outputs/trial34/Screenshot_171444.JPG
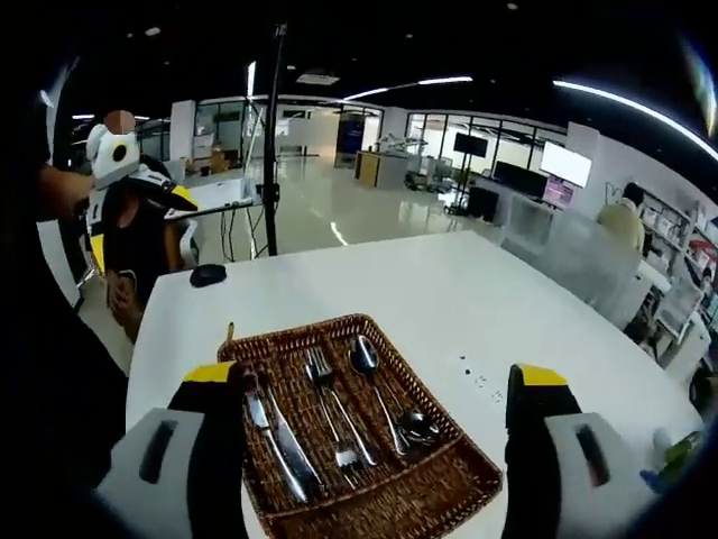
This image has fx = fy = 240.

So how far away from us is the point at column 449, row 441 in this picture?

0.221 m.

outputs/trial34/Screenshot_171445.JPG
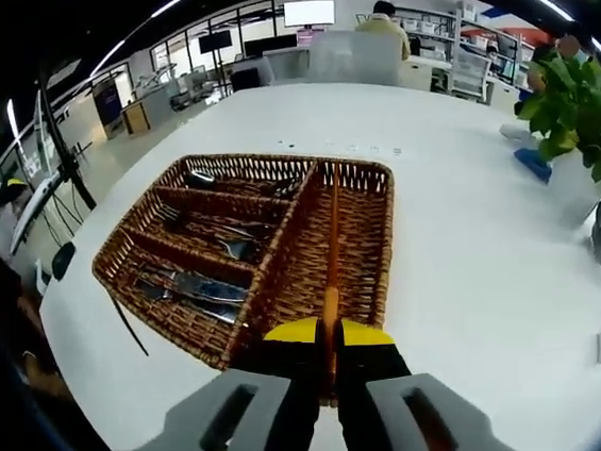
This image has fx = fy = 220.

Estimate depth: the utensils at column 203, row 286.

0.219 m.

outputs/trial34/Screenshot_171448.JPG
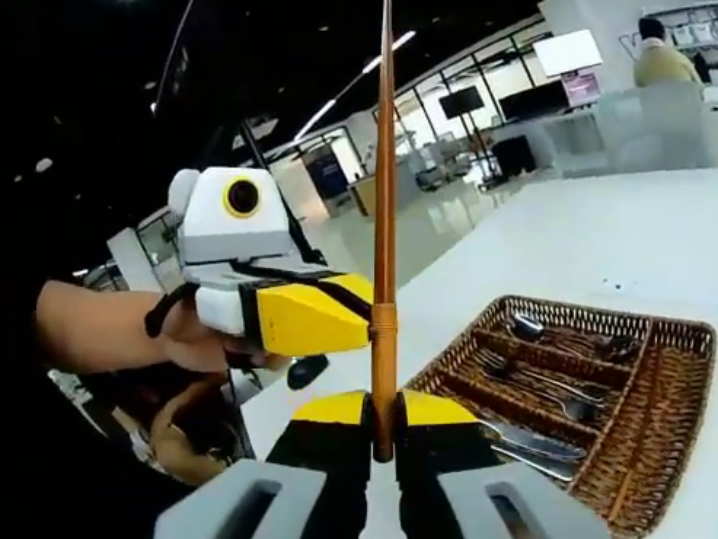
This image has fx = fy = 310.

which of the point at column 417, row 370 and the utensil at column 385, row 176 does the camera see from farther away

The point at column 417, row 370.

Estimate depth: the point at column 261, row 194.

0.201 m.

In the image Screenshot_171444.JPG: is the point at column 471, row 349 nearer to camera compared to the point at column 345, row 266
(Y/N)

Y.

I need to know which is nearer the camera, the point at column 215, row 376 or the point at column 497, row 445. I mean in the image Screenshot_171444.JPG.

The point at column 215, row 376.

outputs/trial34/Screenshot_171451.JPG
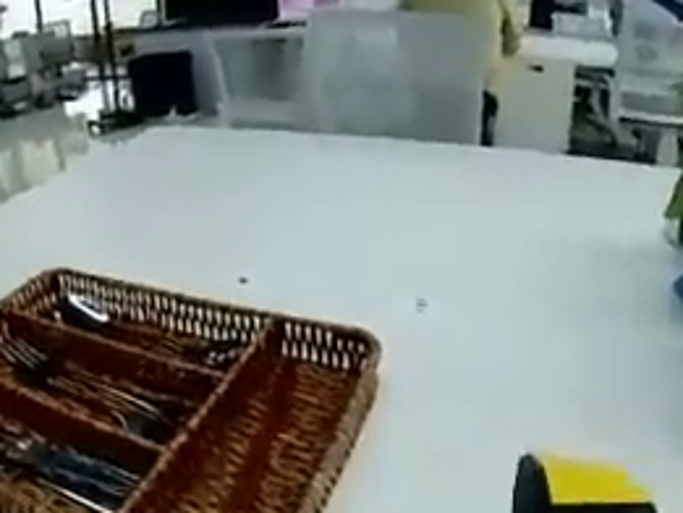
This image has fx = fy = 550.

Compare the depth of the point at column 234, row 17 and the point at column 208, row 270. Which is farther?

The point at column 234, row 17.

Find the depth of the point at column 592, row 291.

0.611 m.

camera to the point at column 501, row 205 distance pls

0.822 m.

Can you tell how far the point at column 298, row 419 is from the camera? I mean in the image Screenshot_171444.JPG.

0.254 m.

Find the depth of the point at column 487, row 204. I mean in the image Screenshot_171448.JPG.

3.677 m.

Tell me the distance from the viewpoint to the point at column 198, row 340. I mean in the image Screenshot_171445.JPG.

0.181 m.

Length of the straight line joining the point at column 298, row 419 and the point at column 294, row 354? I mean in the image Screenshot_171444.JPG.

0.117 m.

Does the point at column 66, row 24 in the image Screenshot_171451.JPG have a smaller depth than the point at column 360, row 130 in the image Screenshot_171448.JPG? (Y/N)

Y.

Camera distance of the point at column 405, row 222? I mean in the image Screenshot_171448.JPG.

4.536 m.

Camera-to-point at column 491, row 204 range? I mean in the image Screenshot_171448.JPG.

3.593 m.

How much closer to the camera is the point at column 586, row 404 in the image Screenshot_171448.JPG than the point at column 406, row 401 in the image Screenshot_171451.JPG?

0.205 m.

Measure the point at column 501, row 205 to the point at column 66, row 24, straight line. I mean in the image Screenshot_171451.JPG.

5.902 m.

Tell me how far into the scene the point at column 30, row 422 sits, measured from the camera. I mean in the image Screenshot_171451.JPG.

0.374 m.

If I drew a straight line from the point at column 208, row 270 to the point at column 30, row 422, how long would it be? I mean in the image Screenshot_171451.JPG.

0.295 m.

